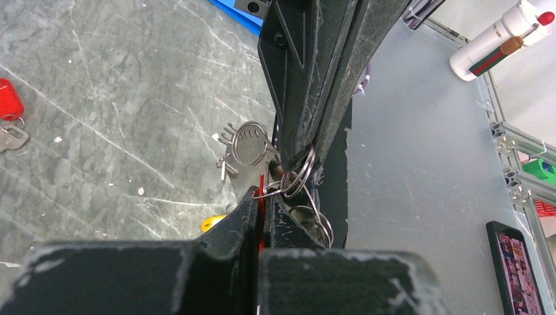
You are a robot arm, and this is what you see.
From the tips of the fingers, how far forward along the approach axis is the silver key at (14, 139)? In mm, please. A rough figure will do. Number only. 99
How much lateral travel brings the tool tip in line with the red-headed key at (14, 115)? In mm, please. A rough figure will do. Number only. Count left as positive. 248
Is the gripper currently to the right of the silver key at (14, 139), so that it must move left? Yes
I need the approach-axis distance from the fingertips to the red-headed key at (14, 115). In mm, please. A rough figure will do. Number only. 120
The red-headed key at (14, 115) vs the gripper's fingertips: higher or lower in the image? Higher
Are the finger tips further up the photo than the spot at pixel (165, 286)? Yes
